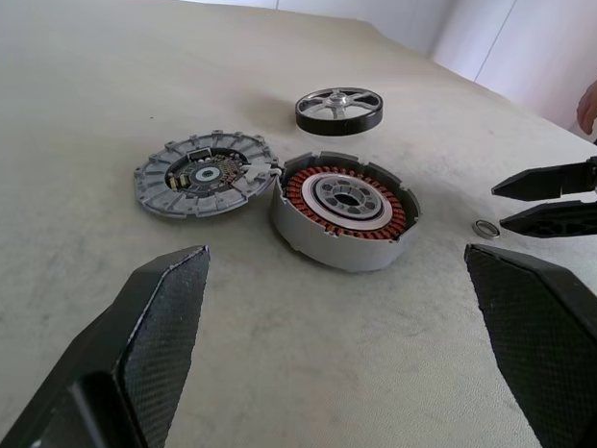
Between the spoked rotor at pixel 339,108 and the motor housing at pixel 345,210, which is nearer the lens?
the motor housing
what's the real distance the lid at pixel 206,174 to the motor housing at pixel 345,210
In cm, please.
9.4 cm
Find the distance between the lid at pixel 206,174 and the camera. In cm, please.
24.7 cm
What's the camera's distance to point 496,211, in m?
0.308 m
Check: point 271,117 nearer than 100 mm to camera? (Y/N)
N
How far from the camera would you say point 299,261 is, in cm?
21.6 cm
